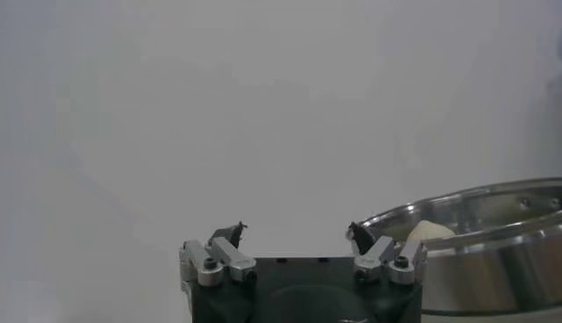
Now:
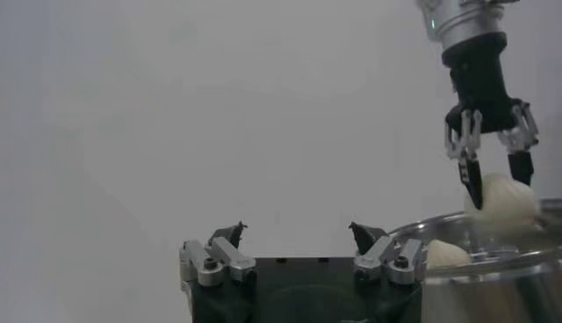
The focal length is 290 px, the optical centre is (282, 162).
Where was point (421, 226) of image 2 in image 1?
[410, 208]
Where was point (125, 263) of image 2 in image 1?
[115, 248]
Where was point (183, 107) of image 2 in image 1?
[172, 91]
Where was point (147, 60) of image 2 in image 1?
[135, 42]
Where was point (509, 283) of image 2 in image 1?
[493, 254]
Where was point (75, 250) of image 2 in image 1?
[64, 236]
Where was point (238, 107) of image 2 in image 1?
[229, 91]
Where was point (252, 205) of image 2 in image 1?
[243, 190]
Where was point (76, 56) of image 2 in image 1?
[61, 37]
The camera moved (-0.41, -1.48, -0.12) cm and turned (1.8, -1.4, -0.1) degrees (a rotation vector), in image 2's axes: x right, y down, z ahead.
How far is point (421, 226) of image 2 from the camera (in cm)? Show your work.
In image 1: (410, 208)
Lens distortion: small
Without the rotation = (410, 208) rotated by (-1.8, 1.4, 0.1) degrees = (419, 218)
Shift in y = 218 − 226 = -8 px, too small to triangulate
Depth ≈ 49.5 cm
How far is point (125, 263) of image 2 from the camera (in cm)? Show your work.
In image 1: (115, 248)
Lens distortion: small
Without the rotation = (115, 248) rotated by (-1.8, 1.4, 0.1) degrees = (123, 256)
Shift in y = 256 − 263 = -7 px, too small to triangulate
Depth ≈ 66.9 cm
